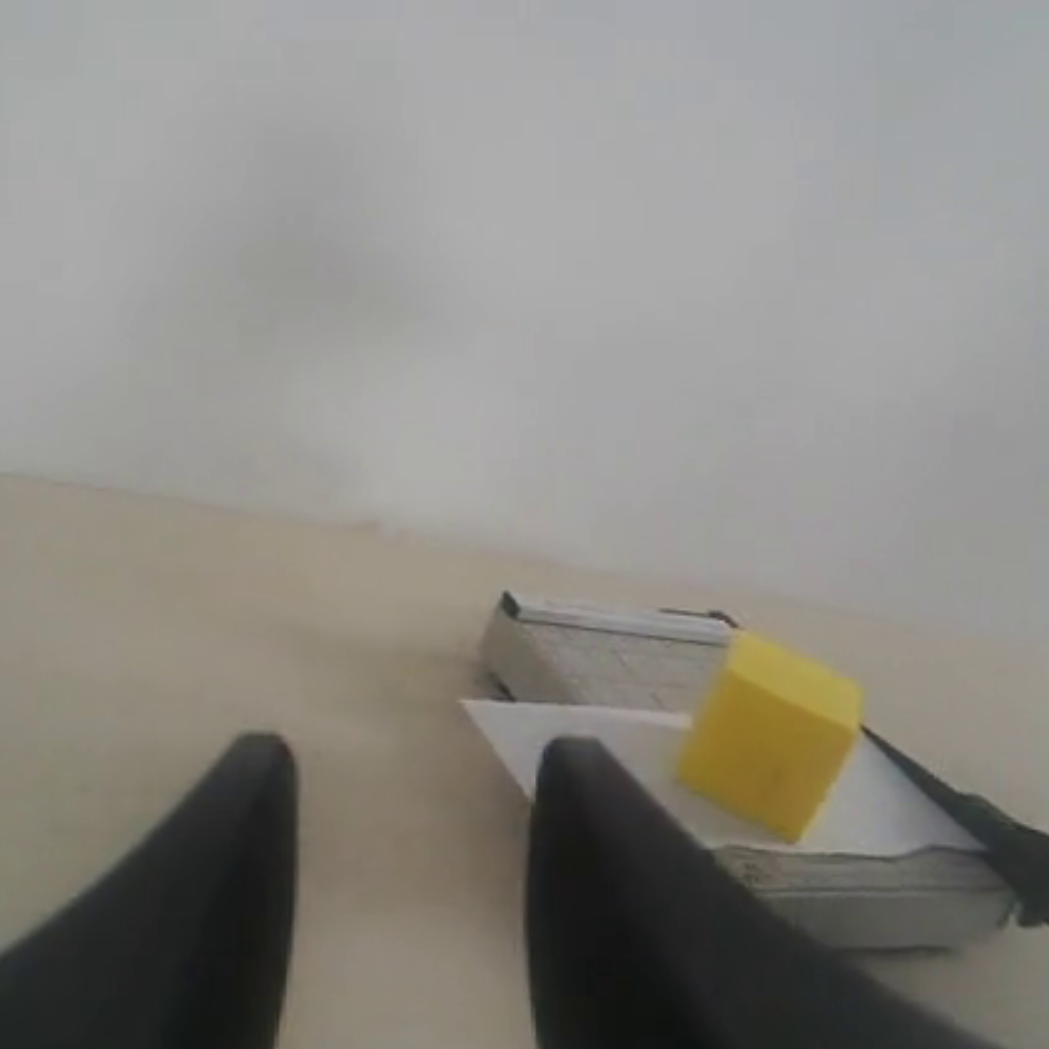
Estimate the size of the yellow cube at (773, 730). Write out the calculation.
True size ~ 8.0 cm
Endpoints: (733, 810), (809, 659)
Apparent size = sqrt((809 - 733)**2 + (810 - 659)**2) = 169 px
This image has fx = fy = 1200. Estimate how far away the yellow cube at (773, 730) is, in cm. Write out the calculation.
Depth = focal length * true size / apparent size = 1200 * 8.0 / 169 = 56.8 cm
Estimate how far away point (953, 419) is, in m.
0.939
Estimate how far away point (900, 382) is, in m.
0.898
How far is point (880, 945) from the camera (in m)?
0.548
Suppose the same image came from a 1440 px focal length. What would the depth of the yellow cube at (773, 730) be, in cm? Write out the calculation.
Depth = focal length * true size / apparent size = 1440 * 8.0 / 169 = 68.2 cm
